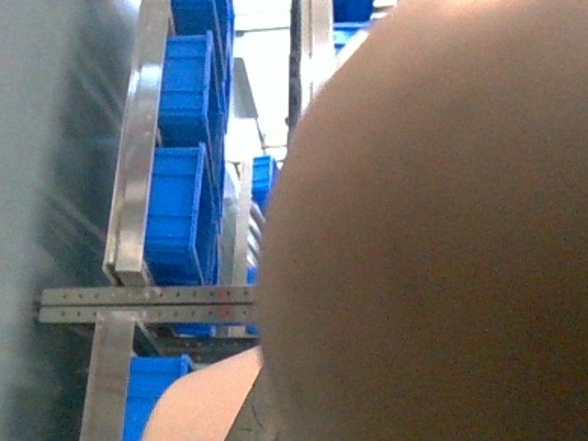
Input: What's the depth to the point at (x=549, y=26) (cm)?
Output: About 4.8 centimeters
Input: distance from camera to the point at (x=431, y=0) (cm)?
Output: About 5.7 centimeters
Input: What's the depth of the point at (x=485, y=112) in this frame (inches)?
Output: About 1.9 inches
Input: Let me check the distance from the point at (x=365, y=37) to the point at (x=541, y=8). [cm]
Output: About 1.9 centimeters
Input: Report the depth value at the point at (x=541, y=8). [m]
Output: About 0.049 meters
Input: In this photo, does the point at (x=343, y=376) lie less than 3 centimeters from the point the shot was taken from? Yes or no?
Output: No
